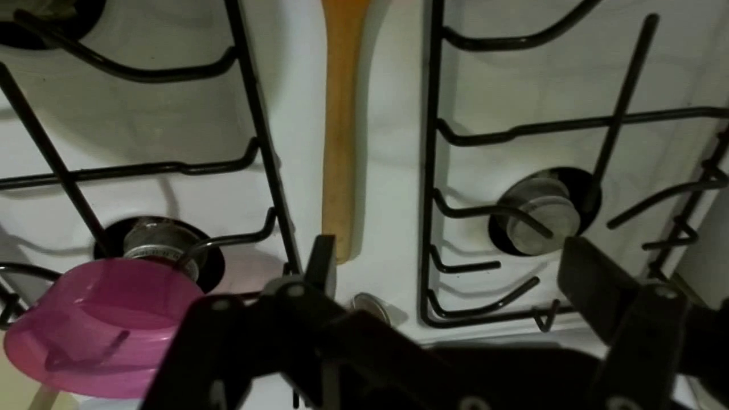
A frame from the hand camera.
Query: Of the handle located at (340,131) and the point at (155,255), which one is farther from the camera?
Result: The point at (155,255) sits farther back.
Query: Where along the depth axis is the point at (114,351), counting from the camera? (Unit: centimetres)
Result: The point at (114,351) sits about 26.5 cm away.
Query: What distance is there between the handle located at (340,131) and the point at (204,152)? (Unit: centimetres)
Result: ~10.3 cm
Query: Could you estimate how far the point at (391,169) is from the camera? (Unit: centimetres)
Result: Estimated at 29.5 cm.
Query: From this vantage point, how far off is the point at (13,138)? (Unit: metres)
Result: Maybe 0.271 m.
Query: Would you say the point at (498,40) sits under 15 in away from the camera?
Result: Yes
